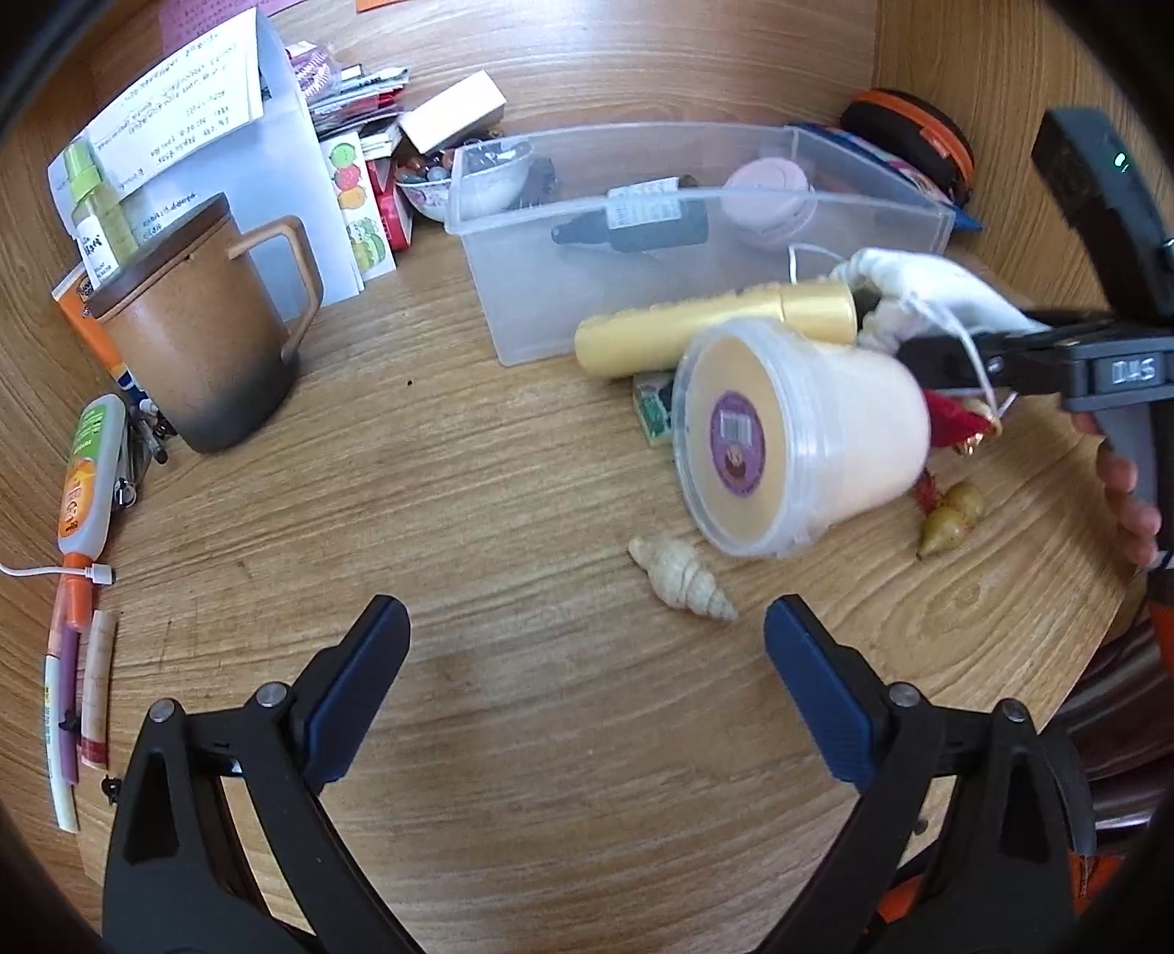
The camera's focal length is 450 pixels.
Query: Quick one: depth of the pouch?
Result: I'd say 10.3 centimeters.
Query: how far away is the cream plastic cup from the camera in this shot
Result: I'd estimate 9.3 centimeters.
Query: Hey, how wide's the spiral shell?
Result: Somewhere near 1.8 centimeters.
